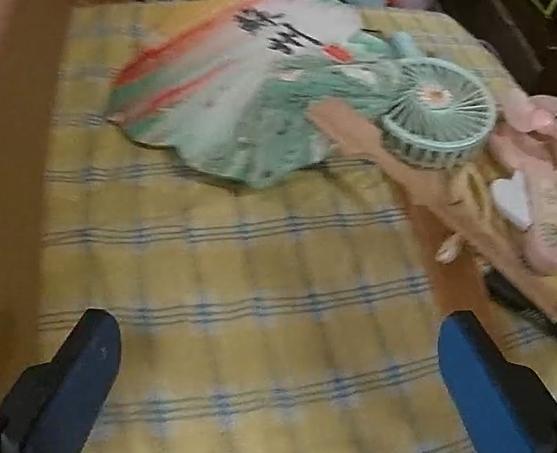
<question>Guess how far the yellow checked tablecloth at <252, 279> is from the lens. (in cm)</question>
<answer>27.0 cm</answer>
<question>What depth would a depth sensor at the camera report for the painted paper fan at <236, 87> in cm?</question>
<answer>33.7 cm</answer>
<question>Is pixel <30, 24> located more distant from the camera compared to pixel <85, 151>? Reply YES or NO.</question>
<answer>NO</answer>
<question>Identify whichever of pixel <444, 160> and pixel <72, 48> lies farther from the camera.</question>
<answer>pixel <72, 48></answer>
<question>Which one is deeper in the image, the pink handheld fan at <533, 191> or pixel <555, 44>?</question>
<answer>pixel <555, 44></answer>
<question>Along the viewing direction, how far away is the teal handheld fan at <437, 119> in cm?</question>
<answer>31.1 cm</answer>
